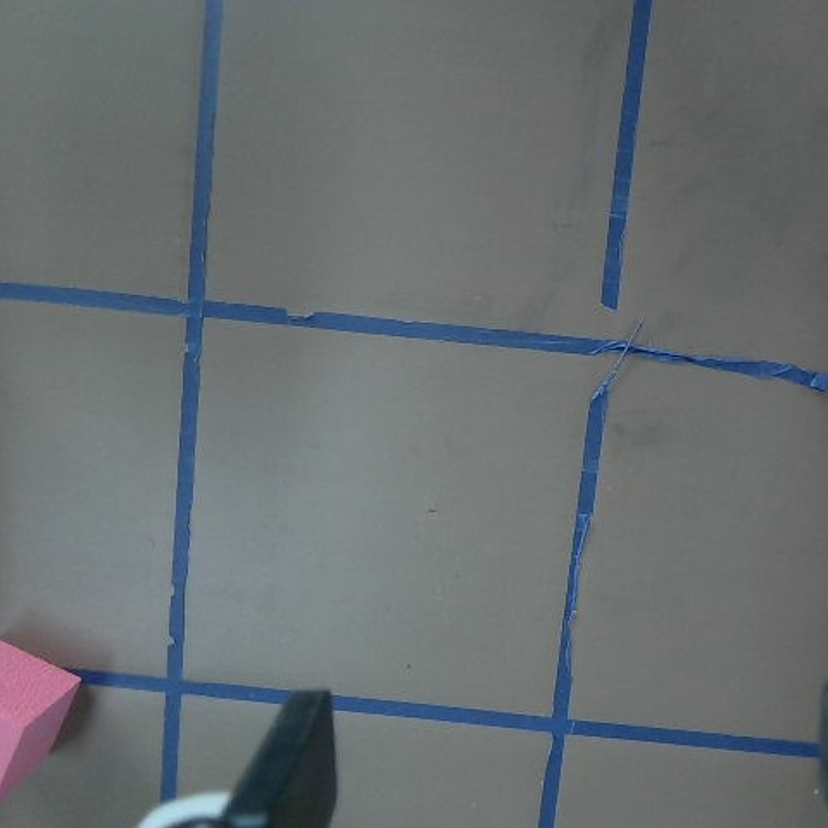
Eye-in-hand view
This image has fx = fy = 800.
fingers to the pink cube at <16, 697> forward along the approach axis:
28.3 cm.
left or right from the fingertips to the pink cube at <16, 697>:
Left.
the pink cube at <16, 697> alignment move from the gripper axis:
Left by 30.0 cm; down by 13.5 cm.
